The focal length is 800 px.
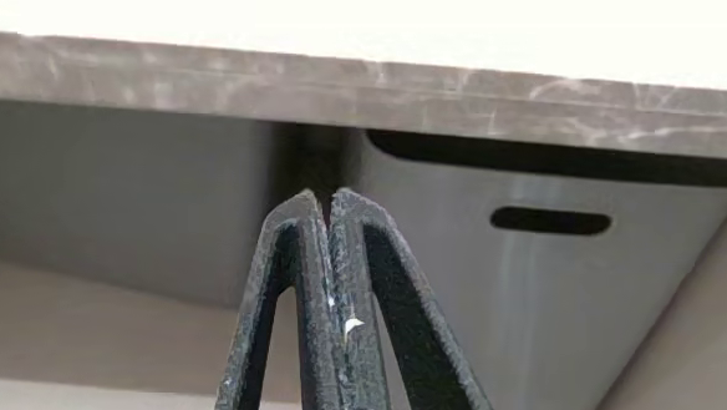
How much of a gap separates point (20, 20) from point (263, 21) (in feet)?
0.355

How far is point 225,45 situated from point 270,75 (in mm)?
24

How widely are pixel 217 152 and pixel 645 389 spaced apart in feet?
1.294

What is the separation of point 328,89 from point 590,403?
0.460 meters

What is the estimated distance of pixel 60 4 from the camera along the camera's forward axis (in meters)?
0.357

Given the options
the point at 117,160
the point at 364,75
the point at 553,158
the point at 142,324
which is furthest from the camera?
the point at 142,324

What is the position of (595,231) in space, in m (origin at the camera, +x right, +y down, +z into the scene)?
(0.151, 0.018, 0.557)

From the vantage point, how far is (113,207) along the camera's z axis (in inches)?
27.58

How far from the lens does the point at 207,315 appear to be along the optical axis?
0.773m

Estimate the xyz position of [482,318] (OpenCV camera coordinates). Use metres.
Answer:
(0.086, 0.085, 0.614)

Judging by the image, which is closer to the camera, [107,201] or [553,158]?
[553,158]

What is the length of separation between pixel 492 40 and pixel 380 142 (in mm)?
161

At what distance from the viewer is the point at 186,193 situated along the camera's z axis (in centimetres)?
68.0

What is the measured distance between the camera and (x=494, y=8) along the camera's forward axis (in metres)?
0.405

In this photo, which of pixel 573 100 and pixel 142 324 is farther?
pixel 142 324

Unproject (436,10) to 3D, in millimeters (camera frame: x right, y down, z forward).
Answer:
(33, -92, 395)

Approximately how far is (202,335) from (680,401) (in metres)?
0.411

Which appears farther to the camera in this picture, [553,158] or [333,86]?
[553,158]

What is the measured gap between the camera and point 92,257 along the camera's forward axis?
754 millimetres

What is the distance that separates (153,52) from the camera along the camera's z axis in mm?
345

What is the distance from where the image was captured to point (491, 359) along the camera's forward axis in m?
0.649

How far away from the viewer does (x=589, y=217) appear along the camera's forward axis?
54.8 cm

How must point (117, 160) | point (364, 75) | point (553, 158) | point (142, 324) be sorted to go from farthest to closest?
point (142, 324), point (117, 160), point (553, 158), point (364, 75)
